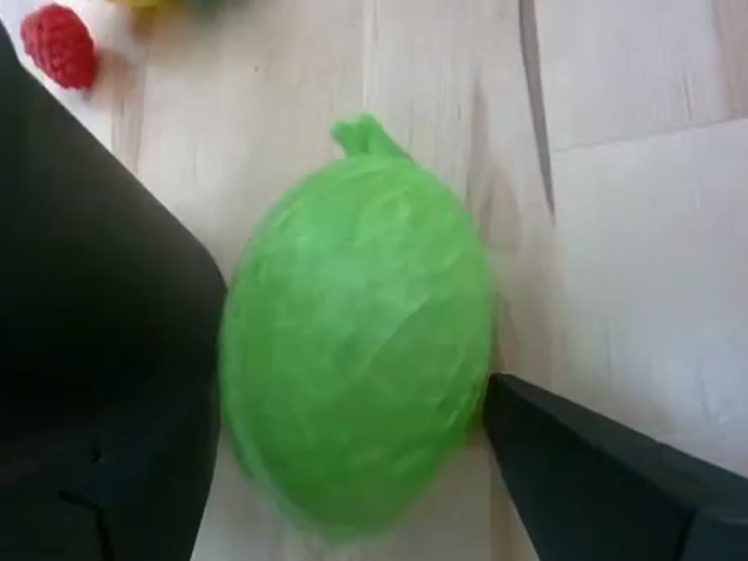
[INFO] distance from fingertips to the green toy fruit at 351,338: 2.1 cm
